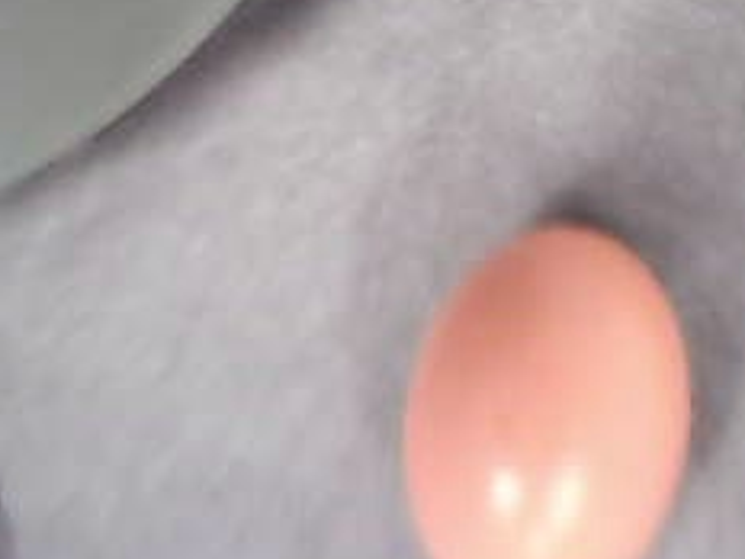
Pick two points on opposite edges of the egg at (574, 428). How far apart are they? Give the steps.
Real size ≈ 4.3 cm
Edge pixels: (406, 428), (688, 428)
Size in the image = 688 - 406 = 282 px
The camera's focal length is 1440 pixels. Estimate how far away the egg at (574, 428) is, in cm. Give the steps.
Depth = focal length × real size / size in the image = 1440 × 4.3 / 282 = 22.0 cm
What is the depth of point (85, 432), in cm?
25.3
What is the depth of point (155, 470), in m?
0.250
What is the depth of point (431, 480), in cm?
22.0
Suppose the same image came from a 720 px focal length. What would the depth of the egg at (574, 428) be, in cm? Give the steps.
Depth = focal length × real size / size in the image = 720 × 4.3 / 282 = 11.0 cm
